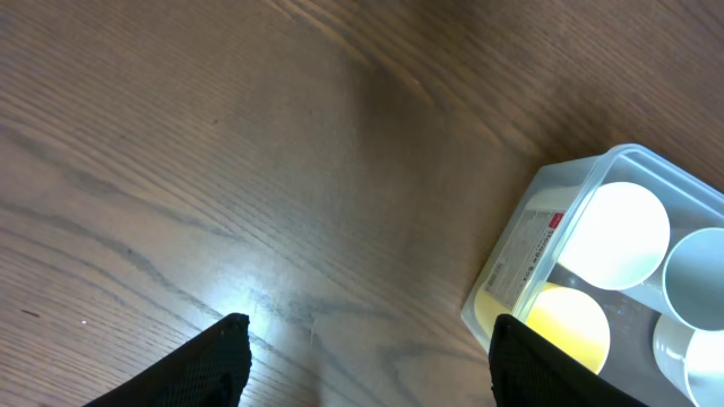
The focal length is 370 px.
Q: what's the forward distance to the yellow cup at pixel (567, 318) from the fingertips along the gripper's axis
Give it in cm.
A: 12.4 cm.
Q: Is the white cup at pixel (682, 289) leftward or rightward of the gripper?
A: Right.
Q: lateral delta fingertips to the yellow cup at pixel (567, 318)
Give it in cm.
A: Right by 14.2 cm.
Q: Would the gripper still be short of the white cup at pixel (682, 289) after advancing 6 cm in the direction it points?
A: Yep.
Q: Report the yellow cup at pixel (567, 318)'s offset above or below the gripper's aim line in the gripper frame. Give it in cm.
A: Down by 11.2 cm.
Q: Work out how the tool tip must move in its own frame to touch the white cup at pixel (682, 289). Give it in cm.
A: Right by 23.7 cm, then down by 10.5 cm, then forward by 14.5 cm.
